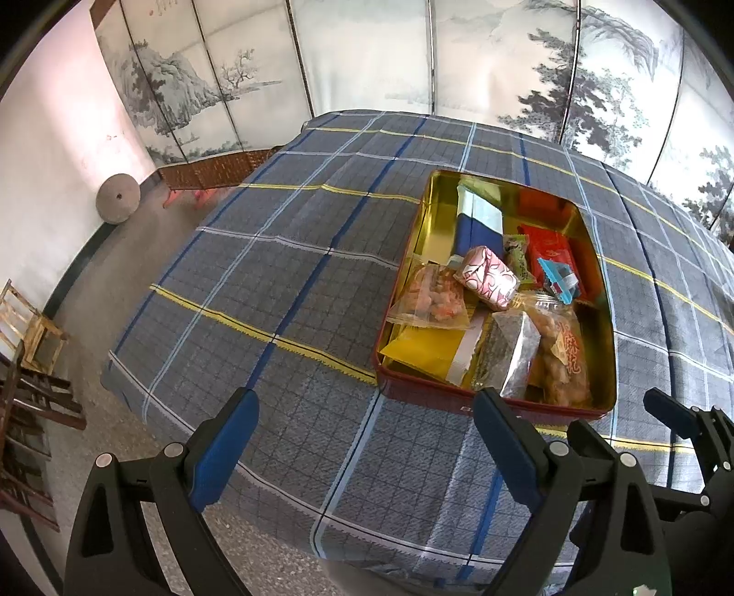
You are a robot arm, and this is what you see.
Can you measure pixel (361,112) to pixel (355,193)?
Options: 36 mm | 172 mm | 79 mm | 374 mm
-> 374 mm
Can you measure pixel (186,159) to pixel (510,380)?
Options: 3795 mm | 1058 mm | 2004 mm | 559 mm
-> 2004 mm
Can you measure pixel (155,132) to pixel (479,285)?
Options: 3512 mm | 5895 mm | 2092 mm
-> 2092 mm
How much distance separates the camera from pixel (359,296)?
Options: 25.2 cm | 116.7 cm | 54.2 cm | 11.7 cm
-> 25.2 cm
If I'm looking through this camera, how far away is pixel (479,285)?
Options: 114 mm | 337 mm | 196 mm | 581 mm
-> 196 mm
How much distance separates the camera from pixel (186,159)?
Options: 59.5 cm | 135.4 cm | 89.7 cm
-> 135.4 cm
